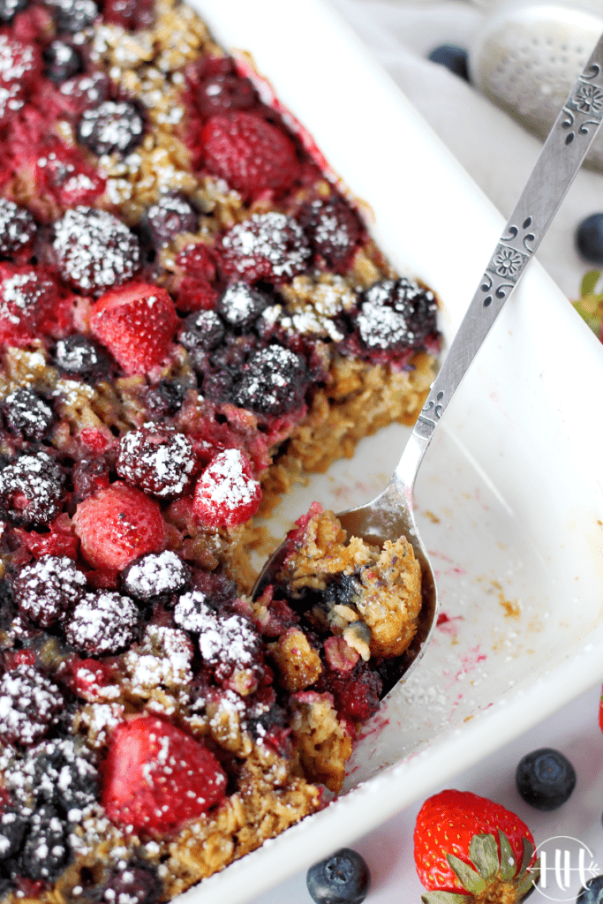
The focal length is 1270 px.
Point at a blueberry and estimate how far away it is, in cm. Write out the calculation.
Position in the image: (545, 779)
Edge pixels: (538, 749), (553, 809)
Apparent span = sqrt((553 - 538)^2 + (809 - 749)^2) = 62 px
Physical span: about 1.6 cm
Depth = focal length * physical span / apparent span = 1270 * 1.6 / 62 = 32.8 cm
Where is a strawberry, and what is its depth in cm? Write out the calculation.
Position in the image: (158, 776)
Edge pixels: (105, 761), (224, 793)
Apparent span = sqrt((224 - 105)^2 + (793 - 761)^2) = 123 px
Physical span: about 2.8 cm
Depth = focal length * physical span / apparent span = 1270 * 2.8 / 123 = 28.9 cm
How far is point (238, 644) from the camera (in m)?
0.300
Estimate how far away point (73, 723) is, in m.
0.291
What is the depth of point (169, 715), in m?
0.294
